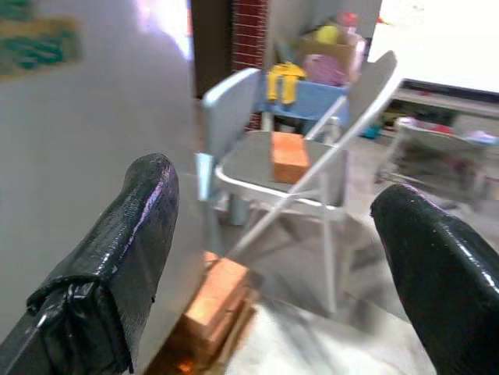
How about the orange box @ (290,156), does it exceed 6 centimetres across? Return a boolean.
true

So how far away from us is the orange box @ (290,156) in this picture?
~0.857 metres

